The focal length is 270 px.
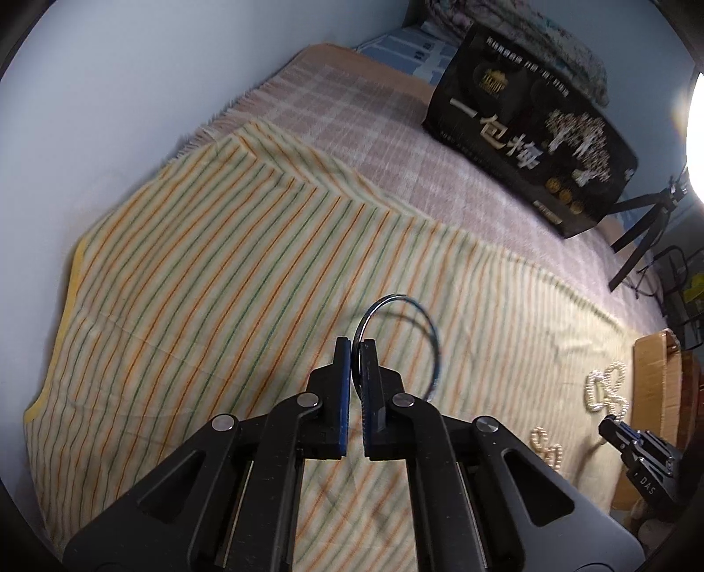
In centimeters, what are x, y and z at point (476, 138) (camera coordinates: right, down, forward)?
(12.7, -14.5, 23.3)

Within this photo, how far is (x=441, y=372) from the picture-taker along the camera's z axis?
15.6 cm

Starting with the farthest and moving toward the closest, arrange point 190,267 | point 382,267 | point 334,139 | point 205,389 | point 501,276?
point 334,139 > point 501,276 > point 382,267 > point 190,267 > point 205,389

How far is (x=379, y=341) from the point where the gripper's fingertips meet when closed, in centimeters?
2.9

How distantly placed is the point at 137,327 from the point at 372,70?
39.3 cm

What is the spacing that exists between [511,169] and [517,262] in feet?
0.348

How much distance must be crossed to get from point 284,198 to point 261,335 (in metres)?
0.094

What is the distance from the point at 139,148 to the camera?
140mm

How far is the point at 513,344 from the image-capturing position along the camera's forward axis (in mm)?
177

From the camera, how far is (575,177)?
0.654 feet

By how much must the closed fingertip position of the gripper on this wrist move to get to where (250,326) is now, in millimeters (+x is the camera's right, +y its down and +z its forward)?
(-56, -8, 9)

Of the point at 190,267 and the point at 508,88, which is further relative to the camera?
the point at 508,88

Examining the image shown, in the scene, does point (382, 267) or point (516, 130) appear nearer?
point (382, 267)

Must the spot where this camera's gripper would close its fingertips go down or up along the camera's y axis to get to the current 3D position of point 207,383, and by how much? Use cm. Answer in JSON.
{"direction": "down", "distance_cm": 2.2}

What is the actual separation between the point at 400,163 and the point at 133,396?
0.266 meters

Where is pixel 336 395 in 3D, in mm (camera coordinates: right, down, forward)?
(-5, 35, 76)

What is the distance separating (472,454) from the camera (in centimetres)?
5.5

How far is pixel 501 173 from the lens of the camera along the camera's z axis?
9.66 inches

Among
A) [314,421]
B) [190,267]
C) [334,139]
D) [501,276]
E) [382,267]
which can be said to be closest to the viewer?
[314,421]

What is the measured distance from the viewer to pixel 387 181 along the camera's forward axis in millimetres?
210

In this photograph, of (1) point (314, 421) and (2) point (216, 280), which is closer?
(1) point (314, 421)

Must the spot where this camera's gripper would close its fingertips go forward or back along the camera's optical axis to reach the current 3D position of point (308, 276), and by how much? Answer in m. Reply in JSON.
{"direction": "forward", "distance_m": 0.029}

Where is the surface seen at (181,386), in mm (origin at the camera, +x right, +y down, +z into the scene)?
(-93, 59, 117)

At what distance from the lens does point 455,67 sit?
0.191 metres

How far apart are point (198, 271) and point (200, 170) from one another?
0.081 m

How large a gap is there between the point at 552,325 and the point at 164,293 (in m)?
0.300

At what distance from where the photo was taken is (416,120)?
10.39 inches
